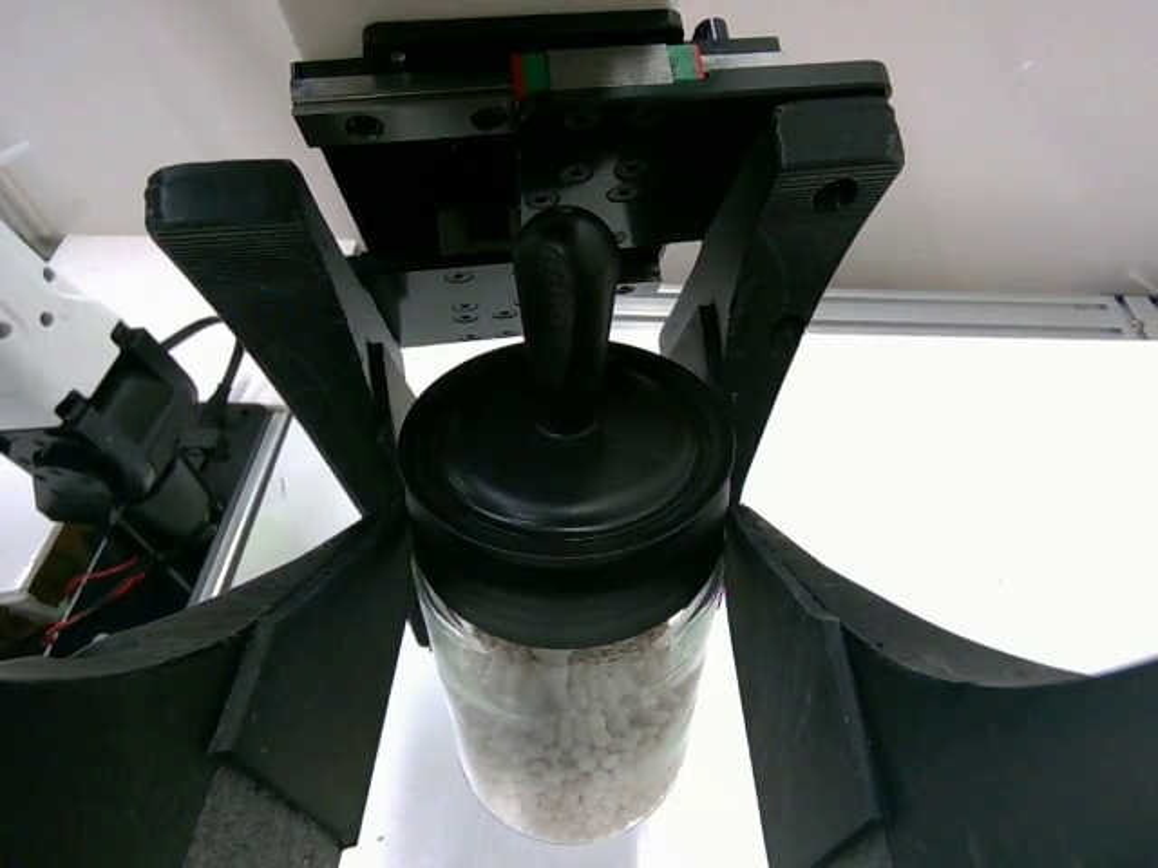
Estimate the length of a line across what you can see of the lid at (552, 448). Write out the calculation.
Actual span ≈ 5.9 cm
Edges: (414, 537), (680, 367)
Span in pixels = √((680 - 414)² + (537 - 367)²) = 316 px
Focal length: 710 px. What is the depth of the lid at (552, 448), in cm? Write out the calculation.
Depth = focal length · actual span / span in pixels = 710 · 5.9 / 316 = 13.3 cm
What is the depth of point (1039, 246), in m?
0.611
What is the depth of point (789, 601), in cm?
9.4
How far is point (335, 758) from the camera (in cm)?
10.3
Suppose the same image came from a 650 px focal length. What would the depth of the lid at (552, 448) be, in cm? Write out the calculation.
Depth = focal length · actual span / span in pixels = 650 · 5.9 / 316 = 12.1 cm
